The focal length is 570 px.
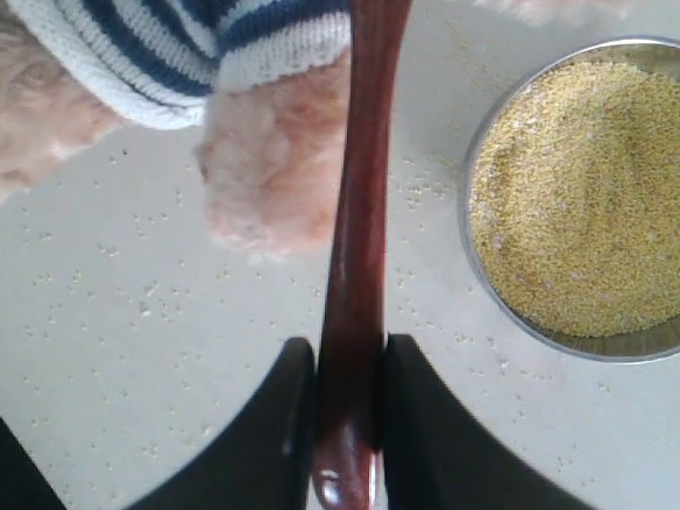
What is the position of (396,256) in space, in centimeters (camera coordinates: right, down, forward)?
(3.1, 0.1, 31.0)

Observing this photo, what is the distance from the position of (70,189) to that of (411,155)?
18.0cm

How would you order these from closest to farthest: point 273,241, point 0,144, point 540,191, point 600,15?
point 273,241 < point 0,144 < point 540,191 < point 600,15

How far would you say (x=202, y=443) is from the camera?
1.071 feet

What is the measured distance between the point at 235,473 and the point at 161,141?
10.12 inches

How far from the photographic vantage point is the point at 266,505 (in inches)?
2.52

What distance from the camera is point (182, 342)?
0.317 meters

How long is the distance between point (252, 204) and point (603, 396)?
0.857 ft

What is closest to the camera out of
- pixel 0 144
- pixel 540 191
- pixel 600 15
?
pixel 0 144

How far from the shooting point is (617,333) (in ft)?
0.882

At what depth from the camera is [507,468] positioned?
2.88 inches

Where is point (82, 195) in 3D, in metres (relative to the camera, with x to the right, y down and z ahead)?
(-0.136, -0.032, 0.305)

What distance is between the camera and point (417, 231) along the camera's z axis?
30.7cm

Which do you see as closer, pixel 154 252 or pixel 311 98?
pixel 311 98

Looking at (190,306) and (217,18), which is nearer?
(217,18)

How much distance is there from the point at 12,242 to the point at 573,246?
0.285m

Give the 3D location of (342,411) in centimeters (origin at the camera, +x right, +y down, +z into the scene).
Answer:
(0.1, 2.8, 10.6)

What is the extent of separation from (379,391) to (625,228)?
20.7 cm

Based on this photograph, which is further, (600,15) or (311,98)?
(600,15)

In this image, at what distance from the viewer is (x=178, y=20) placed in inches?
6.19

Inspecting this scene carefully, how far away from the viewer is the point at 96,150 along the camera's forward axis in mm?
301

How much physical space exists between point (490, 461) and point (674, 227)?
233 mm

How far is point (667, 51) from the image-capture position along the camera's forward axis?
0.762 feet
